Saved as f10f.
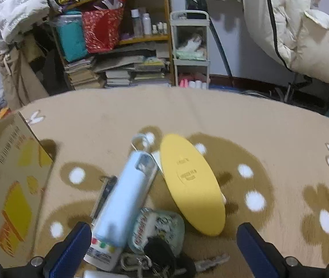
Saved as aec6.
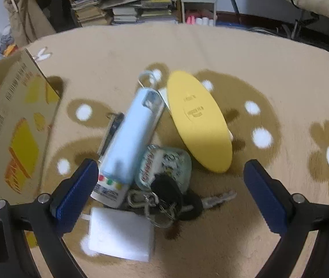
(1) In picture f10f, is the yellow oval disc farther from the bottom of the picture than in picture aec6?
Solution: No.
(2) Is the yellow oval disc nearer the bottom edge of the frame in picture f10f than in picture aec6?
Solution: Yes.
